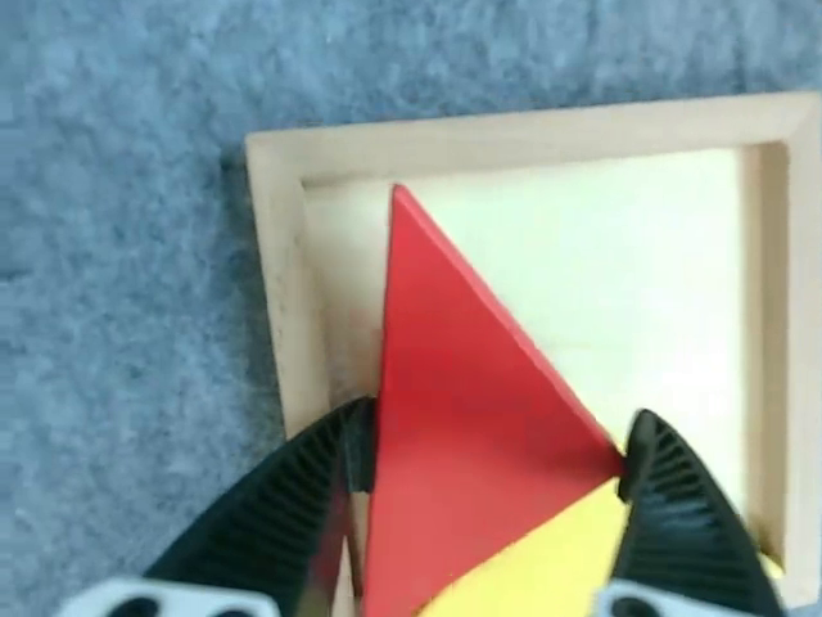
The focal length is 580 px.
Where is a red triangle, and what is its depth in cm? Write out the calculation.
Position in the image: (463, 411)
Opposite edges: (377, 401), (592, 415)
Size in the image = √((592 − 377)² + (415 − 401)²) = 215 px
Physical size ≈ 4.0 cm
Depth = focal length × physical size / size in the image = 580 × 4.0 / 215 = 10.8 cm
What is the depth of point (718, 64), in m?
0.128
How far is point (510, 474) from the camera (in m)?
0.112
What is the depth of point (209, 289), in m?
0.118
